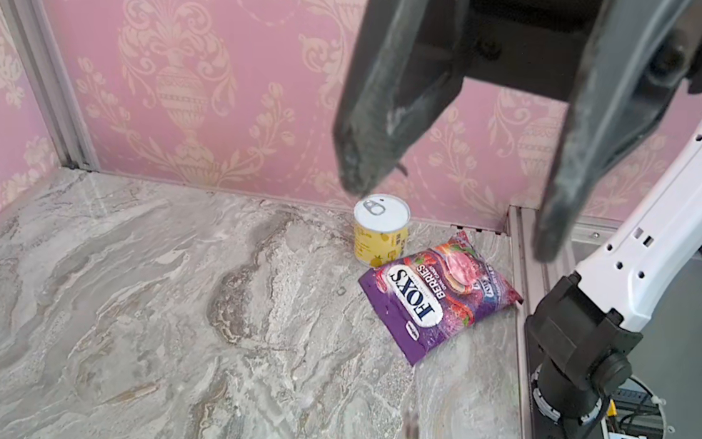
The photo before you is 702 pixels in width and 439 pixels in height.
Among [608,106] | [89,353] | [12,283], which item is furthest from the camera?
[12,283]

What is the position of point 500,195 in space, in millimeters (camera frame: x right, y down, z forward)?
(241, -36, 743)

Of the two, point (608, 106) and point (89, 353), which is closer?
point (608, 106)

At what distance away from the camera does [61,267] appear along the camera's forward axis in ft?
2.155

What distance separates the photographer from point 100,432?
1.625 feet

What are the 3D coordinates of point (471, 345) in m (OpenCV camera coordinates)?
(0.144, 0.137, 0.555)

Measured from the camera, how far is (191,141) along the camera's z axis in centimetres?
81.9

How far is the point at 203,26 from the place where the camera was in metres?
0.695

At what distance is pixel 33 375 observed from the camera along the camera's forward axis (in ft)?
1.785

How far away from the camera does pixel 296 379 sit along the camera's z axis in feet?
1.736

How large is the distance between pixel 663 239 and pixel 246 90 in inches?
23.15

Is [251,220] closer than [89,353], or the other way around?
[89,353]

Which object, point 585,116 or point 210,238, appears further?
point 210,238

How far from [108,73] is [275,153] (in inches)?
10.61

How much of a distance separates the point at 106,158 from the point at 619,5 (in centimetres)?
93.1

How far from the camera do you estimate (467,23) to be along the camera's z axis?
12.6 centimetres

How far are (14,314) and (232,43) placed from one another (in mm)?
410

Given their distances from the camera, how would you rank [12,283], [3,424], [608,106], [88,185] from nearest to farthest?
[608,106] < [3,424] < [12,283] < [88,185]

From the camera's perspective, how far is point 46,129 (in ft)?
2.696

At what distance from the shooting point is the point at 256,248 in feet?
2.229

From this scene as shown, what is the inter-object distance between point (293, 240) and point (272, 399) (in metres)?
0.230

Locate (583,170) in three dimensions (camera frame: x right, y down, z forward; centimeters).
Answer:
(3.4, -0.7, 6.6)

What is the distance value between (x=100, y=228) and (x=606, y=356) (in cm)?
65.3
